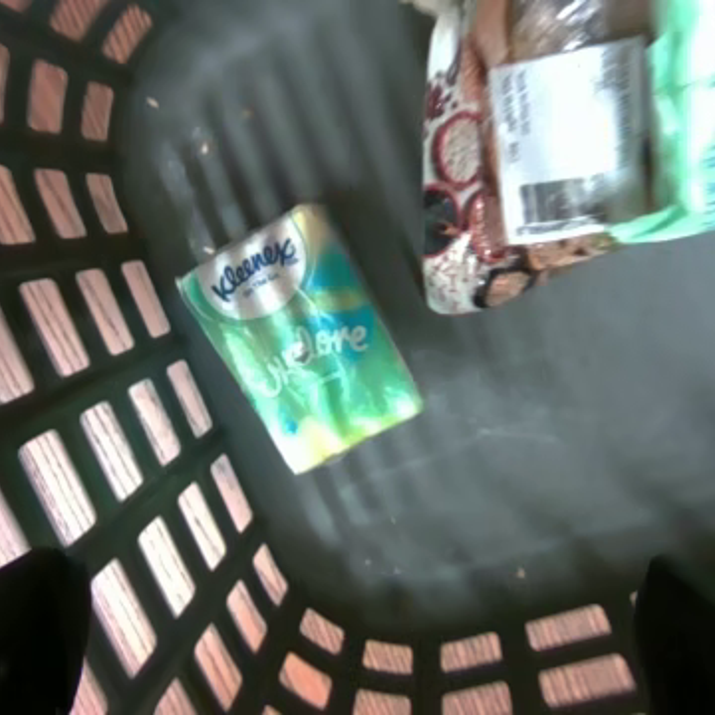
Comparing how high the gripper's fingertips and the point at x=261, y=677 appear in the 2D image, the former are higher.
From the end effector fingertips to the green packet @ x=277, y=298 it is 12 cm.
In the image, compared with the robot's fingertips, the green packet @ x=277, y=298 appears higher.
